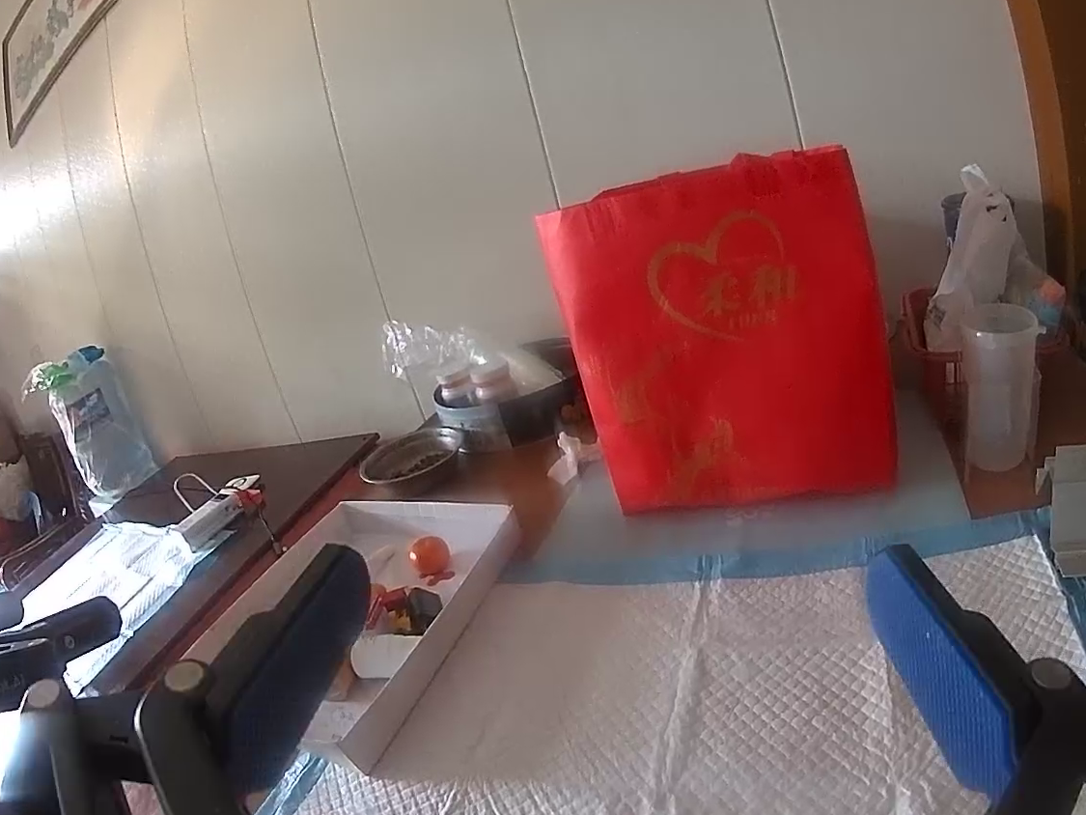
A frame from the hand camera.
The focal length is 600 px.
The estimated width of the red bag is 25.3cm.
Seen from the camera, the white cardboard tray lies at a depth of 31.8cm.
